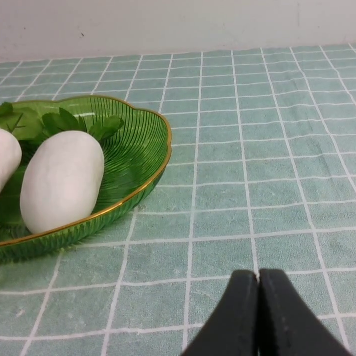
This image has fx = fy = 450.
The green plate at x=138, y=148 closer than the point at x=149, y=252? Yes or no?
No
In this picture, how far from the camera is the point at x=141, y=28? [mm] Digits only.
736
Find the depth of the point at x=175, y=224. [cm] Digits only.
37.0
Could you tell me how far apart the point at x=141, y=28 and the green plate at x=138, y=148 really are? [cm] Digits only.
33.8
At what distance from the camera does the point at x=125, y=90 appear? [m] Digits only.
0.625
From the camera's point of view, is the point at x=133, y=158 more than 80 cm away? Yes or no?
No
